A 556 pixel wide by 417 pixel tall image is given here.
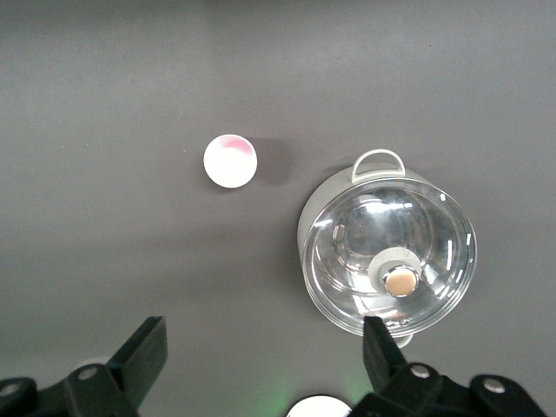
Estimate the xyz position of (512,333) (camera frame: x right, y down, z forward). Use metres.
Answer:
(0.451, 0.240, 0.648)

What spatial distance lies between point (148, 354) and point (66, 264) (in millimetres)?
598

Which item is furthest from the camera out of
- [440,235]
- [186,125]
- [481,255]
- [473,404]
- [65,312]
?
[65,312]

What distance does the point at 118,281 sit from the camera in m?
0.63

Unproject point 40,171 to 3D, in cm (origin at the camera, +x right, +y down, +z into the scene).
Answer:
(-41.2, -6.6, 57.2)

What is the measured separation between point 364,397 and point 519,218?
638 millimetres

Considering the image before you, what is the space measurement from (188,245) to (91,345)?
0.991 ft

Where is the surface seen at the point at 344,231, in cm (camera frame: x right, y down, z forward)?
(10.9, 3.7, 57.0)

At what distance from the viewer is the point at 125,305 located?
641 mm

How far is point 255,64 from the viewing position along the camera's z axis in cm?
52.2

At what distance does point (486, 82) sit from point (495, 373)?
56.4 cm

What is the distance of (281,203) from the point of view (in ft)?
1.92

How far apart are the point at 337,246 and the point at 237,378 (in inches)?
14.08

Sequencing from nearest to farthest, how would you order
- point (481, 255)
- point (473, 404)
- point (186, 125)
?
1. point (473, 404)
2. point (186, 125)
3. point (481, 255)

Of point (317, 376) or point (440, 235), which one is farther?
point (317, 376)

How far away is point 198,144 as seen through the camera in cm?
55.8

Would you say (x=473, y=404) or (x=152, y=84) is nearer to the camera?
(x=473, y=404)

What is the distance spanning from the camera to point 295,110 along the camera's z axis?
0.54 m

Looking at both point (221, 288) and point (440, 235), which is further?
point (221, 288)

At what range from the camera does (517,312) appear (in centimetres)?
63.5

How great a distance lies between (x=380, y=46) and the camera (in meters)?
0.51

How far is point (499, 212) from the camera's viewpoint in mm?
582

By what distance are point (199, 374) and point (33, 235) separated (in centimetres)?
41.3
